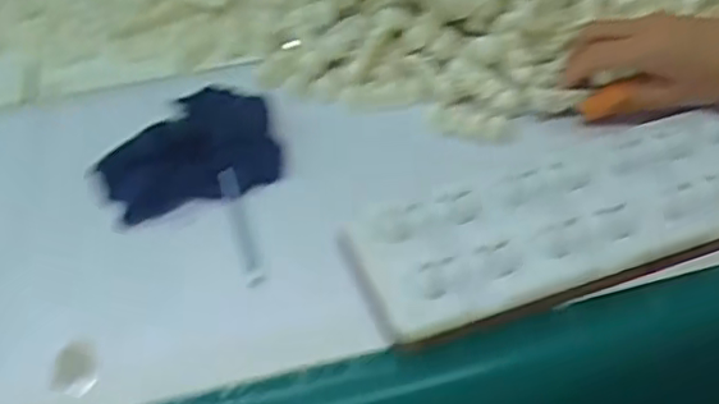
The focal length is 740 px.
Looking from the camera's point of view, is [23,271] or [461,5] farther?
[461,5]

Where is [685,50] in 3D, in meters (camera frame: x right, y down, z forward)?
(0.210, -0.098, 0.475)

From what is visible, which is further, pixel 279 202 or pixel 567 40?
pixel 567 40

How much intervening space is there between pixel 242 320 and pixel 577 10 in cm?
35.7

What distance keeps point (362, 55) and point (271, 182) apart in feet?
0.450

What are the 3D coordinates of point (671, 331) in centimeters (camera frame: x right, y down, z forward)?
(16.8, 7.0, 39.8)

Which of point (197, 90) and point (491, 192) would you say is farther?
point (197, 90)

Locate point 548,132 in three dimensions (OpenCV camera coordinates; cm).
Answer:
(13.1, -4.8, 51.0)

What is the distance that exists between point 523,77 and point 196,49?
0.274 metres

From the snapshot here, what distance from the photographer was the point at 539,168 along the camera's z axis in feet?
1.453

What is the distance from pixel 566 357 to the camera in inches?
15.35

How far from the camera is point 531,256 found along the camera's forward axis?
1.295 ft

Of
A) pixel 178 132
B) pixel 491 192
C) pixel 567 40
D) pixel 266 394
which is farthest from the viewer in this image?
pixel 567 40

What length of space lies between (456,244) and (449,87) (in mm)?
179

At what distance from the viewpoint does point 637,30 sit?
1.597ft

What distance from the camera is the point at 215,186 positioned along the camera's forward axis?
0.479m

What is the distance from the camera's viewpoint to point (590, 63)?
0.500 meters

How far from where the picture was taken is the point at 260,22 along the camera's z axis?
60.7cm

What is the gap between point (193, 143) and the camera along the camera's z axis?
0.496 meters

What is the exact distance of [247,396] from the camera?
363 millimetres

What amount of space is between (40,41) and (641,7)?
503 millimetres

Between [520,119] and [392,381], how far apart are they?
0.771 ft

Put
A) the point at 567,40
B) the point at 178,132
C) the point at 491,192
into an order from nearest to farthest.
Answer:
the point at 491,192, the point at 178,132, the point at 567,40
